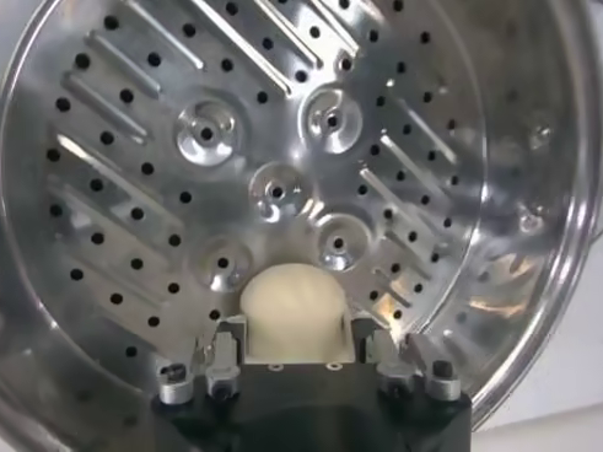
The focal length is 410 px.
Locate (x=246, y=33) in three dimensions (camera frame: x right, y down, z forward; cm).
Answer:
(-2.9, -10.1, 21.3)

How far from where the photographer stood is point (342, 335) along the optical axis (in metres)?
0.23

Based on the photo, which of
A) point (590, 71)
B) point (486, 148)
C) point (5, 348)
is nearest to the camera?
point (5, 348)

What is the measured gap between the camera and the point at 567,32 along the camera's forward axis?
19.4 cm

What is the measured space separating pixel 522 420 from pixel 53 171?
24.32 inches

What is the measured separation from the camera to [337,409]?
0.14m

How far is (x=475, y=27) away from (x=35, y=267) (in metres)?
0.28

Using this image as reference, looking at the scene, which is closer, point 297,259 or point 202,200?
point 202,200

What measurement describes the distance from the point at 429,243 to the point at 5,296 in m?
0.25

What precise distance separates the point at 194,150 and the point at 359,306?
0.14 metres

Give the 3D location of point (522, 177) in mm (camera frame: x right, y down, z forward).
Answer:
(132, -29, 250)

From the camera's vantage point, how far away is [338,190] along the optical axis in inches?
9.87

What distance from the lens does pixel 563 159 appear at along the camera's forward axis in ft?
0.73

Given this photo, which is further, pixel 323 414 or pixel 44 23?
pixel 44 23

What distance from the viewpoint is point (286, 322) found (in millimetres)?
222

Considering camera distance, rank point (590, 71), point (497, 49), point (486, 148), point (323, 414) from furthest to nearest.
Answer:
point (486, 148), point (497, 49), point (590, 71), point (323, 414)

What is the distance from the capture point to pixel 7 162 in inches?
7.23

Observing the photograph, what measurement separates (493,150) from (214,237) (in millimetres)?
187

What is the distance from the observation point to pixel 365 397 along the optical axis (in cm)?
14.5

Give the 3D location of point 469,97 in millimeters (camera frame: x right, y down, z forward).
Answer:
(106, -81, 263)

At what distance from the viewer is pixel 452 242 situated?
282mm

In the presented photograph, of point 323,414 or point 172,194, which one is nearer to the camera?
point 323,414

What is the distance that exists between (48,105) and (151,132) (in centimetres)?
4.9
